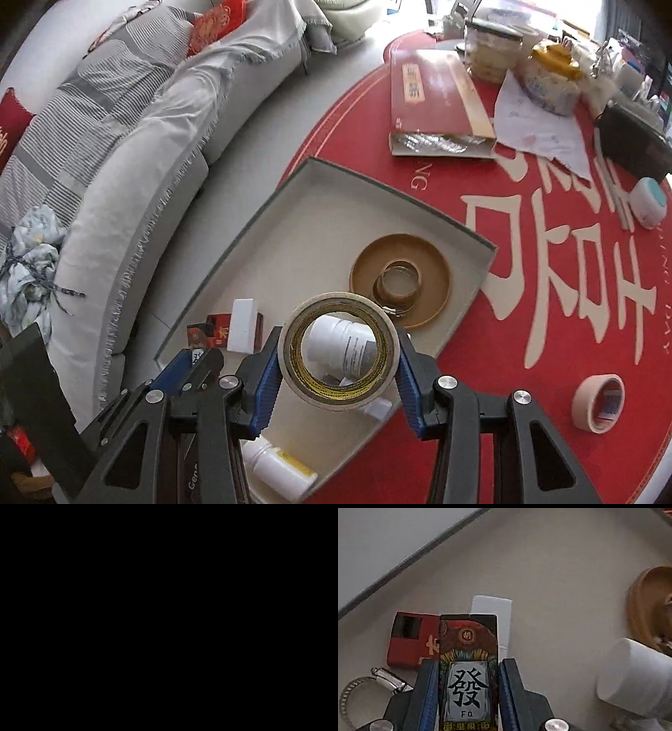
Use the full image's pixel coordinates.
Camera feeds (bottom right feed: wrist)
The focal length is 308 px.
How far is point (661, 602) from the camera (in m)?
0.189
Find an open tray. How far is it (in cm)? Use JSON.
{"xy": [575, 530], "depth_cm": 23.3}
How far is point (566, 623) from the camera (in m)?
0.194
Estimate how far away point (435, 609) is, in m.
0.195
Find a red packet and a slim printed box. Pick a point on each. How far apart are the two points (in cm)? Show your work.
Red packet: at (412, 641), depth ≈ 17.2 cm
Slim printed box: at (468, 696), depth ≈ 11.3 cm
Difference across the image ≈ 3.4 cm
Depth difference = 17.2 - 11.3 = 5.9 cm
Distance = √(difference across the image² + depth difference²) = √(3.4² + 5.9²) = 6.8 cm
